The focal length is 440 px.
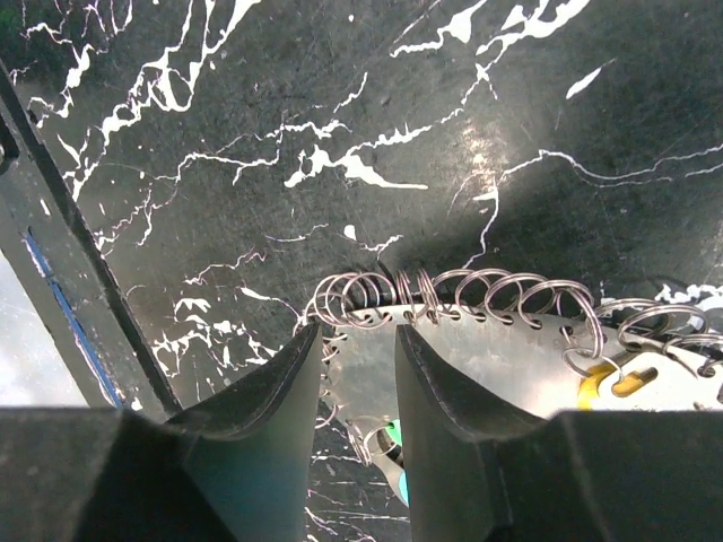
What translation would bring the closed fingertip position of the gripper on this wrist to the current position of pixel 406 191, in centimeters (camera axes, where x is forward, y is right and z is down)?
(1.2, 1.8, -5.0)

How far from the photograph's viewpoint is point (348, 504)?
25.1 centimetres

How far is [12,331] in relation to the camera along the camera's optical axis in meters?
0.443

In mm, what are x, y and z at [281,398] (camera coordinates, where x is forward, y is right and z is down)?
(84, -15, 23)

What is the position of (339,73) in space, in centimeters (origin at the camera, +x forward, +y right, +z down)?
(15.8, -0.8, -7.2)

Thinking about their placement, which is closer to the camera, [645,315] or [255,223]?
[645,315]

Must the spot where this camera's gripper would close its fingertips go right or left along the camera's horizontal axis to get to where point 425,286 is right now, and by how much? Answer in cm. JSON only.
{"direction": "right", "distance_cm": 2.6}

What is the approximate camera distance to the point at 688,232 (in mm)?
122

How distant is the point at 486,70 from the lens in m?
0.133

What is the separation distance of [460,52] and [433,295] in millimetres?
84

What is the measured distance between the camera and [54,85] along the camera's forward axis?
25.1cm

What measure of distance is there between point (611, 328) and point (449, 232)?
61 millimetres

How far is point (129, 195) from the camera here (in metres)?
0.252

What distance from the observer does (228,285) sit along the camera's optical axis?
23.4 cm

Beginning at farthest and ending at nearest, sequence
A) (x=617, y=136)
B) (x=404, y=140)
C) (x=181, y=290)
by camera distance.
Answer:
(x=181, y=290) > (x=404, y=140) > (x=617, y=136)

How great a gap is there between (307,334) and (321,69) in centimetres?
9.8

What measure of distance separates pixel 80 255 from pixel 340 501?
24.9cm

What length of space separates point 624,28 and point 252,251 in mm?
167

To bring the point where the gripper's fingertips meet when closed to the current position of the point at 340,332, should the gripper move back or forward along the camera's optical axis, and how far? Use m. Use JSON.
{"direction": "forward", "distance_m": 0.053}

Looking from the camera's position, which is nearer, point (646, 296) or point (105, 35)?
point (646, 296)

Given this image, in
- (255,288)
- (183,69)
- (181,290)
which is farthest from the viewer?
(181,290)

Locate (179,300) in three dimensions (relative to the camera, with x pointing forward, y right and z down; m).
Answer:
(0.264, -0.110, 0.015)

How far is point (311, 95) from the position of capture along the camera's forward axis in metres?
0.167

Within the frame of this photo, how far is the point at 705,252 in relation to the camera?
121 millimetres

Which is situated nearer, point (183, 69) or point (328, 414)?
point (183, 69)

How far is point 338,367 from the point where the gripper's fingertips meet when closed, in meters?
0.065

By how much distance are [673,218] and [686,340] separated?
3.8cm
